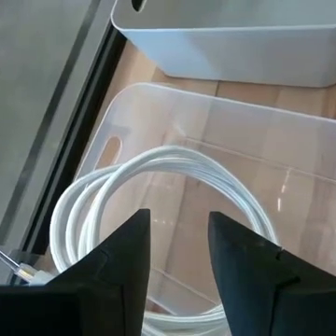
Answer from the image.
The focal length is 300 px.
From the look of it, pixel (298,75) is 24 cm from the camera.
From the look of it, pixel (272,220) is 24 cm from the camera.
From the look of it, pixel (159,192) is 28 cm from the camera.
From the look of it, pixel (125,75) is 34 cm from the camera.
From the look of it, pixel (12,69) is 195 cm from the camera.
From the look of it, pixel (280,91) is 26 cm from the camera.
The distance between the lens and pixel (238,76) is 27 cm.
